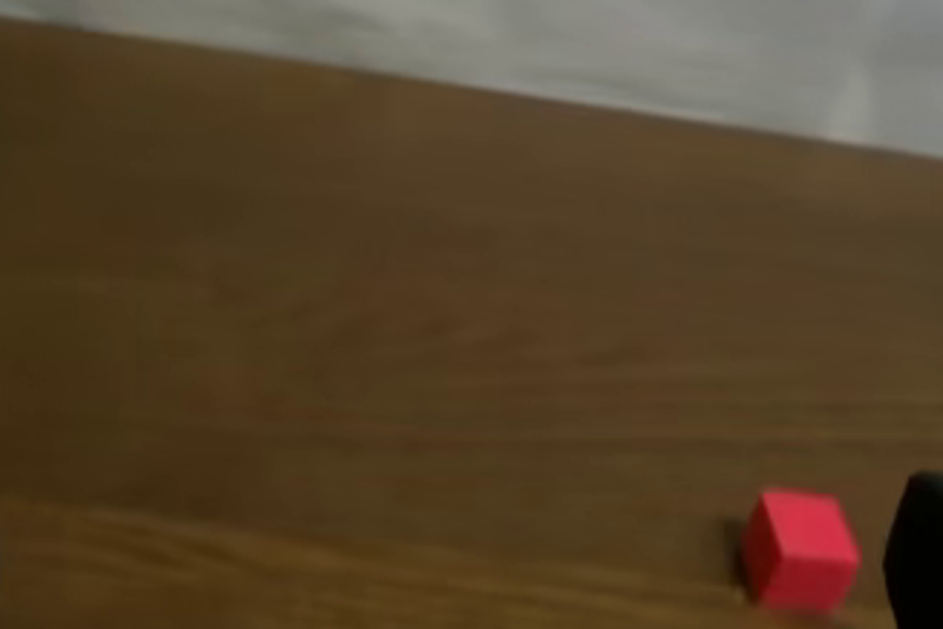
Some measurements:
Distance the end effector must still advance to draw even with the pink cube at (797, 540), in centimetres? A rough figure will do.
15 cm
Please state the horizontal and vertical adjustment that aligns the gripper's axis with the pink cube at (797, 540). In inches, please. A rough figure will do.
Right by 4 in / down by 6 in
